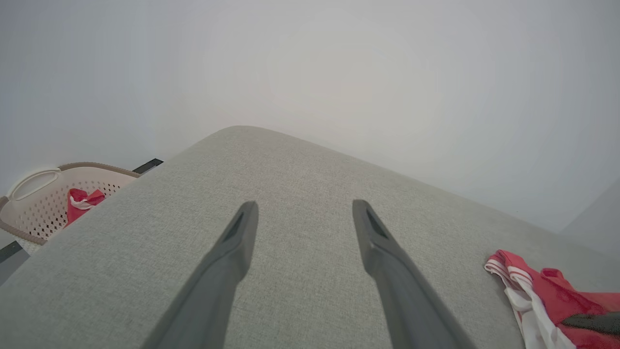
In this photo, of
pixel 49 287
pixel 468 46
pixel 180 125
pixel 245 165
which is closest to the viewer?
pixel 49 287

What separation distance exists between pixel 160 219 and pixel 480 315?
349 millimetres

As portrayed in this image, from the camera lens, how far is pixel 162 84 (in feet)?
2.271

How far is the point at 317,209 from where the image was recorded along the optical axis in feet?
1.017

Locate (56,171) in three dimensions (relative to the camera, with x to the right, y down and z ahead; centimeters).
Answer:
(-57.2, 0.9, 51.3)

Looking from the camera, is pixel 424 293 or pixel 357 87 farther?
pixel 357 87

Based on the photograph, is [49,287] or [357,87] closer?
[49,287]

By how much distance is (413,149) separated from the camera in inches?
25.60

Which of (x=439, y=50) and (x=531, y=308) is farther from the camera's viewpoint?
(x=439, y=50)

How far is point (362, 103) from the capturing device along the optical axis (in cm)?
61.4

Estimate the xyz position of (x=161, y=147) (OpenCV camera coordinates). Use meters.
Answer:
(-0.506, -0.067, 0.810)

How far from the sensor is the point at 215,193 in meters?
0.303

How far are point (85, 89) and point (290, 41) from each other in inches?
19.52

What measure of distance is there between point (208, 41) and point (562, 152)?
951 mm

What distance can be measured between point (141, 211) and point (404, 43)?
583mm

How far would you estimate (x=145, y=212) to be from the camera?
0.261 m

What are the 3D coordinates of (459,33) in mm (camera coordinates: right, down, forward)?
(324, -288, 500)

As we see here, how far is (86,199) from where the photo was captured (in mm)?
559

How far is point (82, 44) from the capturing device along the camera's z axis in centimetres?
49.8

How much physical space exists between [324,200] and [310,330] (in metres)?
0.158

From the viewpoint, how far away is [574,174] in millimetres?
600

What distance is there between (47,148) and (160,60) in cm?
34.2

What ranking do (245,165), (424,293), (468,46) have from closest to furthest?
(424,293) → (245,165) → (468,46)
